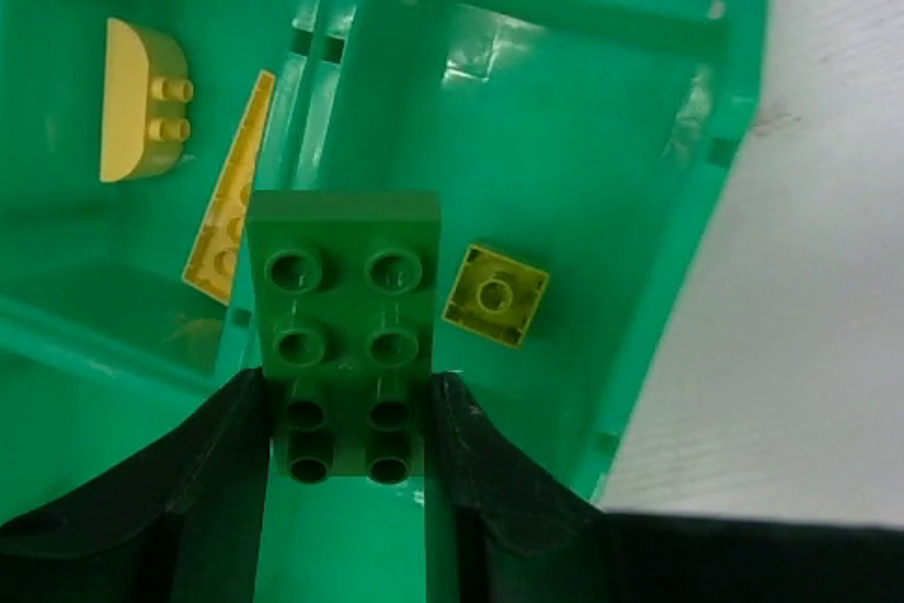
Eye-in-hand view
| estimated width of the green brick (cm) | 3 |
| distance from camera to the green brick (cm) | 12 |
